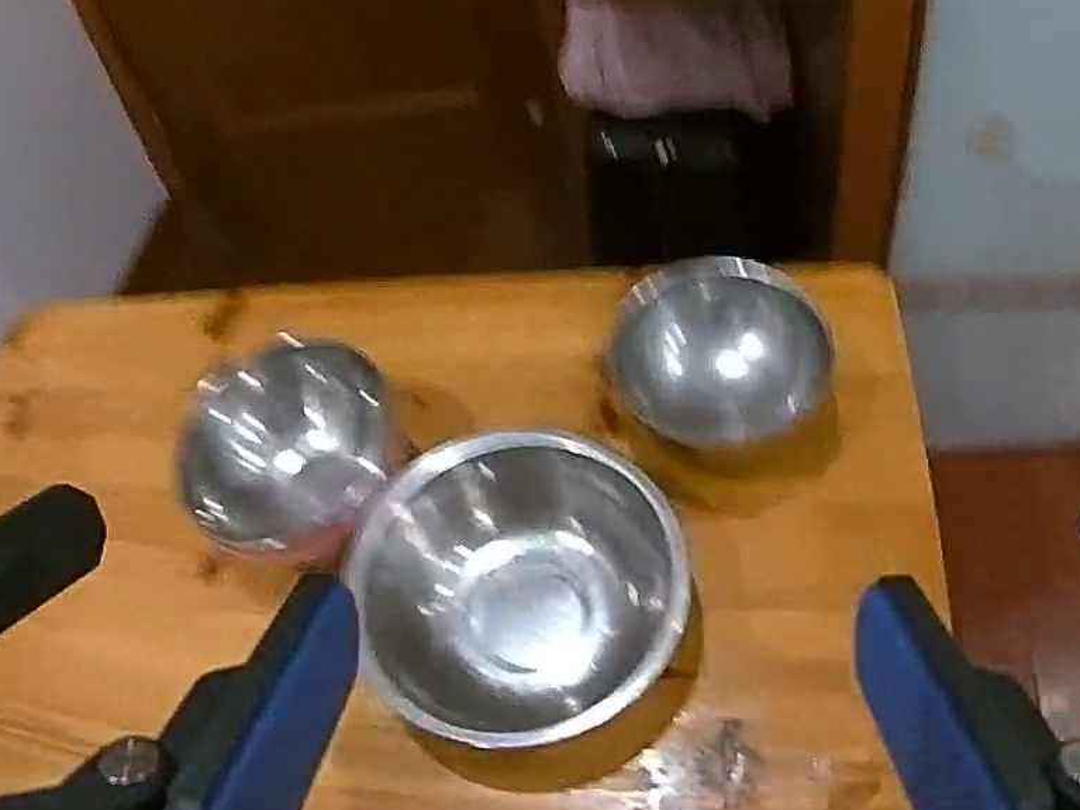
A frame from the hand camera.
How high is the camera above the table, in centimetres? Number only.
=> 38.7
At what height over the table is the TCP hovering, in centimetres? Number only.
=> 26.3
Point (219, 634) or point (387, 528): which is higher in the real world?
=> point (387, 528)
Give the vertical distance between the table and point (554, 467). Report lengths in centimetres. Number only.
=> 4.5
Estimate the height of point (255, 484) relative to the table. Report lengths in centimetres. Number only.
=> 3.5
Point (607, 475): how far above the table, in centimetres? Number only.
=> 4.8
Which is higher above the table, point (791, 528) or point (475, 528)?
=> point (475, 528)
